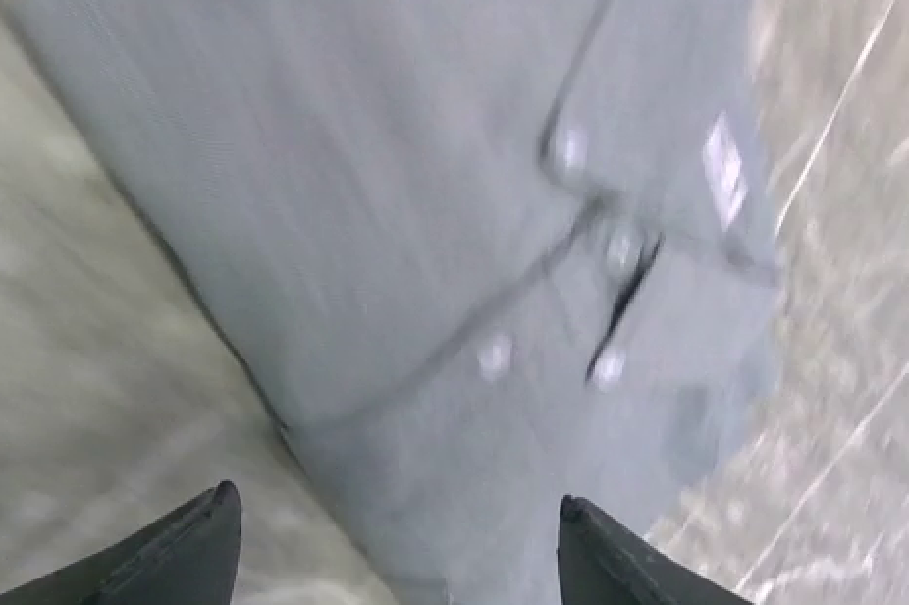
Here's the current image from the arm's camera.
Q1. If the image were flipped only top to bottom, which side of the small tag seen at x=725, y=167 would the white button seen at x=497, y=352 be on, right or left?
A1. left

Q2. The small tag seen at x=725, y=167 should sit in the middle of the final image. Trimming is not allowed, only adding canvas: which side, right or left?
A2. right

